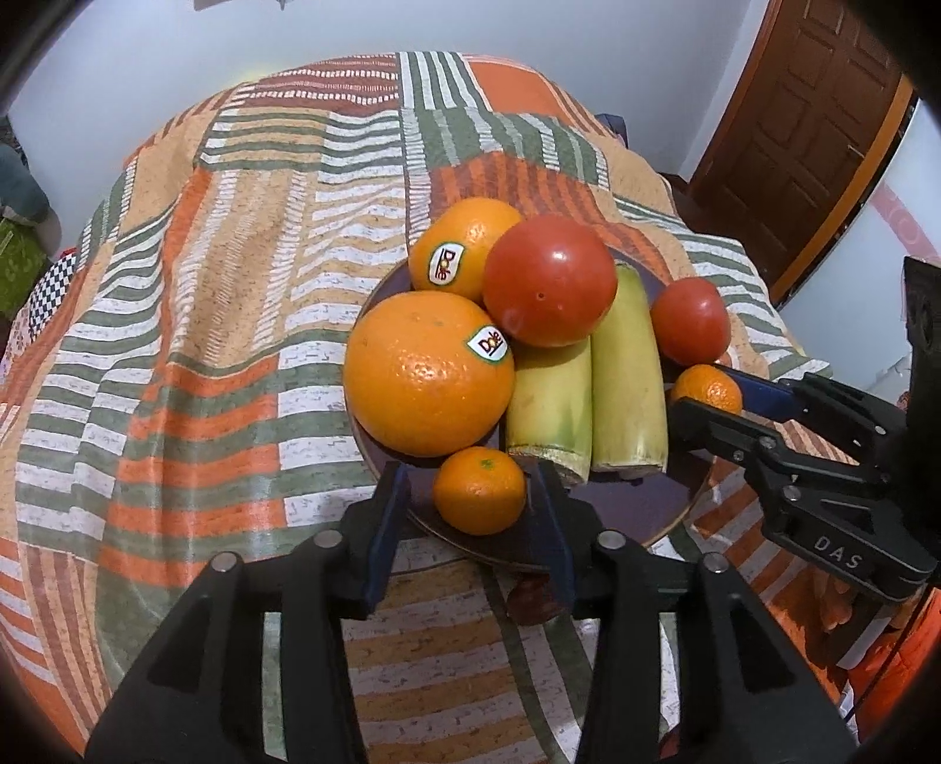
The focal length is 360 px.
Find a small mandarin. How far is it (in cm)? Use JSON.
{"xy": [480, 491], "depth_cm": 12.1}
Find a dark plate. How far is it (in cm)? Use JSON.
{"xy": [677, 517], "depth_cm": 13.3}
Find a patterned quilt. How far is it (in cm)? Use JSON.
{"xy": [236, 294], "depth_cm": 18.3}
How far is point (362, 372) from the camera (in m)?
0.12
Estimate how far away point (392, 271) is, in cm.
18.6
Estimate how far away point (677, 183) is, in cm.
166.7
